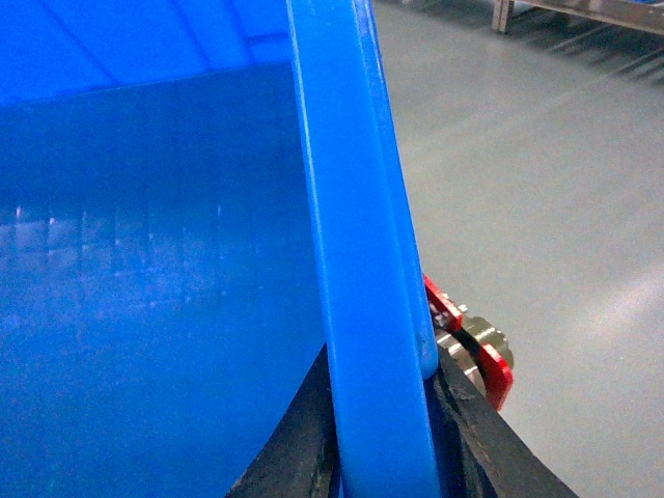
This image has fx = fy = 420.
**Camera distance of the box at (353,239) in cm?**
7.4

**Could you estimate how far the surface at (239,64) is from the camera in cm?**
26.9

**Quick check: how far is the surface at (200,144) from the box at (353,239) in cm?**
22.2

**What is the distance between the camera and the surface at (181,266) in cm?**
24.2

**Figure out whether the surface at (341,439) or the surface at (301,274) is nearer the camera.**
surface at (341,439)

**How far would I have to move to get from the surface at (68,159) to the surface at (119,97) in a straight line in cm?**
5.2

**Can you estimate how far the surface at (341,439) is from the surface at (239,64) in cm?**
26.4

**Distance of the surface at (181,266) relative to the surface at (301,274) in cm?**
7.0

